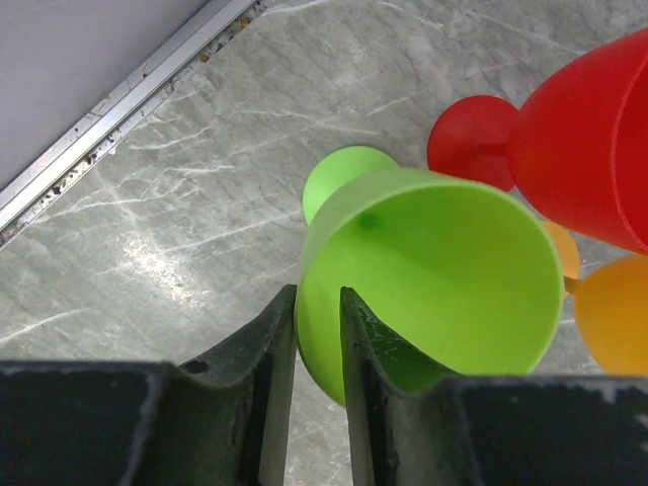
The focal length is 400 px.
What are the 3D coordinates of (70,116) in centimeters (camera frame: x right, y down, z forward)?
(-17.4, -8.9, 27.0)

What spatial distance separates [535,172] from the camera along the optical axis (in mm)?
159

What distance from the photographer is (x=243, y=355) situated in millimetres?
81

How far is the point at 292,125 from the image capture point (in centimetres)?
26.7

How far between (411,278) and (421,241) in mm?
18

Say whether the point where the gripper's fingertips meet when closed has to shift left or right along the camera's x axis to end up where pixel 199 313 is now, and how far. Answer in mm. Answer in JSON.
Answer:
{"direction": "left", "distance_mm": 41}

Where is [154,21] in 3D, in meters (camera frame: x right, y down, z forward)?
(-0.107, -0.142, 0.248)

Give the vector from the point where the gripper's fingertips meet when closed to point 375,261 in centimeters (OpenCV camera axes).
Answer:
(2.5, -1.1, 5.1)

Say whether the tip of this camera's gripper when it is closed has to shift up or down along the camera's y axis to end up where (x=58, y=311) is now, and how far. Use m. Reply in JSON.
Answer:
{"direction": "down", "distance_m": 0.028}

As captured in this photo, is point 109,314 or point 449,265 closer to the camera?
point 449,265

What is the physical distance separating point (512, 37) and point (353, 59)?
0.359ft

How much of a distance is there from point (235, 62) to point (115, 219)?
0.133 metres

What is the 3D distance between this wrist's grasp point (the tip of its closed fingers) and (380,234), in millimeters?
71

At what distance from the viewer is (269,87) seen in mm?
261

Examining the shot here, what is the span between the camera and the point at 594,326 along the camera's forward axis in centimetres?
19.4

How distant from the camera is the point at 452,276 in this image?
159 millimetres

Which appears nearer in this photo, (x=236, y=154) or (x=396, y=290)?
(x=396, y=290)

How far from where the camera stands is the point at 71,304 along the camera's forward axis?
28.0 centimetres

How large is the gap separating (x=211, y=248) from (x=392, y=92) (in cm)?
16.4

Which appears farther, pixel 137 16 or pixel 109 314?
pixel 109 314

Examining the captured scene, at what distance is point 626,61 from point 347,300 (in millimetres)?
113

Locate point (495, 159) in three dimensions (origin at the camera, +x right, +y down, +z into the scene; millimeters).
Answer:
(119, -60, 272)

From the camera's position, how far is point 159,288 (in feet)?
0.925

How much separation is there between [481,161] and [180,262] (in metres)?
0.221

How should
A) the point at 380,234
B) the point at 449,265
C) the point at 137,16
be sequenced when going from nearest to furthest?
the point at 449,265, the point at 380,234, the point at 137,16

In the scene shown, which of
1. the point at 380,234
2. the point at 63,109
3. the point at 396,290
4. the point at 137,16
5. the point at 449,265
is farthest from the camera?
the point at 63,109

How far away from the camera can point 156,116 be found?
0.851 feet
